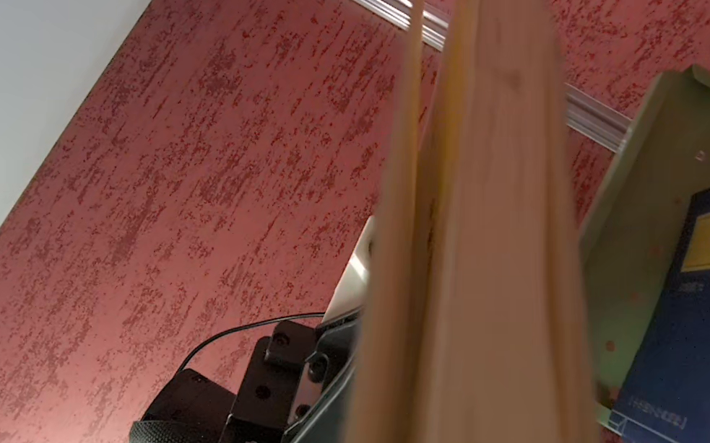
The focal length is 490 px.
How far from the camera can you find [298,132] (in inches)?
27.32

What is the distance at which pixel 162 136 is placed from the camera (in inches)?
27.54

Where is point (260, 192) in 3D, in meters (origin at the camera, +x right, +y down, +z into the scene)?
(-0.123, -0.034, 0.678)

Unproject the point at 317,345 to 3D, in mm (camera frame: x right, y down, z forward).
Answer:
(-15, 52, 214)

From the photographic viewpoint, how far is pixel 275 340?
0.751 feet

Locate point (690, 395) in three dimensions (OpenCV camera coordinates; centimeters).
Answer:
(14.8, 7.1, 19.4)

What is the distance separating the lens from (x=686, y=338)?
21.4 centimetres

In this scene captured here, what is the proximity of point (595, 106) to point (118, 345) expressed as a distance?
702 mm

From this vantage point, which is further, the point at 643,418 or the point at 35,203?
the point at 35,203

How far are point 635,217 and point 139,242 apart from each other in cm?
59.8

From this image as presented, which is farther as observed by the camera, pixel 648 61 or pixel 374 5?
pixel 374 5

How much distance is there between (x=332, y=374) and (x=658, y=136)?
8.99 inches

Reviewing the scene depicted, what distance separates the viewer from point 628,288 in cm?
26.5

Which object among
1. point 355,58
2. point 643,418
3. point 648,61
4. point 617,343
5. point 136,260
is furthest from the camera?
point 355,58

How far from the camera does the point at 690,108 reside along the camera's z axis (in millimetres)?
275

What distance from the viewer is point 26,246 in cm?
67.7

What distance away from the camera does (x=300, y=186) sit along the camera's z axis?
2.224ft

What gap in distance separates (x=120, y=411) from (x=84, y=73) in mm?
427

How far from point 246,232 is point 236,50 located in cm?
24.3

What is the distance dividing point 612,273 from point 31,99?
75.8cm

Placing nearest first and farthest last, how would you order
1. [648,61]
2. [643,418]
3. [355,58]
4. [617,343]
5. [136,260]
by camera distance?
[643,418], [617,343], [648,61], [136,260], [355,58]

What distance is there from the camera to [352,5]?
730 mm

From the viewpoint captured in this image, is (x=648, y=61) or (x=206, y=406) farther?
(x=648, y=61)
